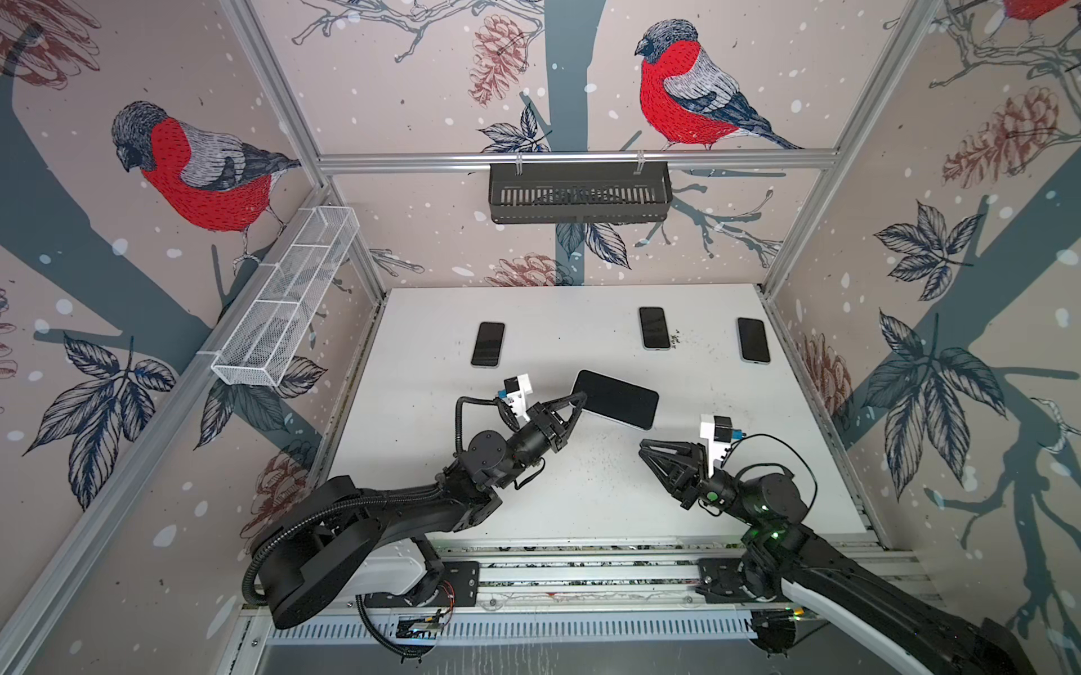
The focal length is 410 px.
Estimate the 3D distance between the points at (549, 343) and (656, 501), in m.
0.474
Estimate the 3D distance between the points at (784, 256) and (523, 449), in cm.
97.1
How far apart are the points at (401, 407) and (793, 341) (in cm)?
108.6
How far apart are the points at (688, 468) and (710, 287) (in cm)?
79.5
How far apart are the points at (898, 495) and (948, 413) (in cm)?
21.9
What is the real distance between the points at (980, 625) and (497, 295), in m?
1.134
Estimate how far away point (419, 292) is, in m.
1.276
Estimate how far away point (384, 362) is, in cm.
108.0
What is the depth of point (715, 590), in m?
0.730
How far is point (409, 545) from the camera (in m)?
0.635
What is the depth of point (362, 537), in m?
0.431
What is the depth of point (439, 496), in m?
0.569
